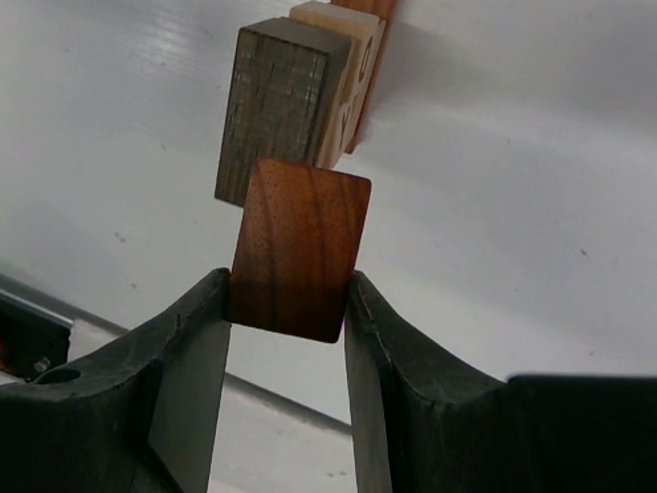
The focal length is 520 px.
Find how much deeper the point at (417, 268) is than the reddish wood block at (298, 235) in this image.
0.184 m
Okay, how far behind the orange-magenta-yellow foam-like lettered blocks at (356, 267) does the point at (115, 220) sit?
not in the image
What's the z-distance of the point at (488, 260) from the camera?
0.300 m
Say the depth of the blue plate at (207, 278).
no blue plate in this image
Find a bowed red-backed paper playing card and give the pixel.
not in frame
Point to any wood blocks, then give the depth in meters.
(281, 104), 0.158 m
